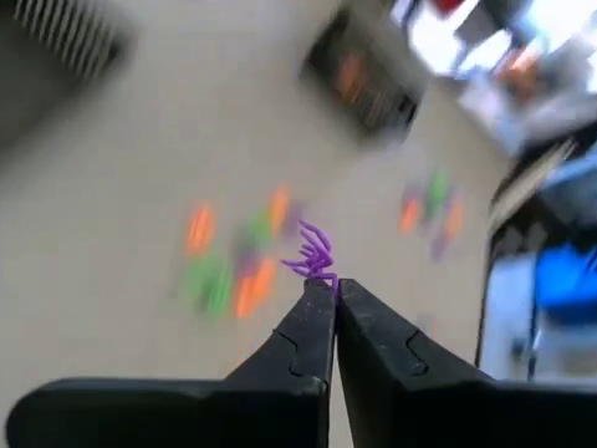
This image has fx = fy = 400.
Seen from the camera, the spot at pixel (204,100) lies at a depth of 14.9 in.
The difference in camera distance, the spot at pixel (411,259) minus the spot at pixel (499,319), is -63.5 in.
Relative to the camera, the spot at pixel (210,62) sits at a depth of 15.5 in.
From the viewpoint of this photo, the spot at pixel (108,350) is 10.6 in away.
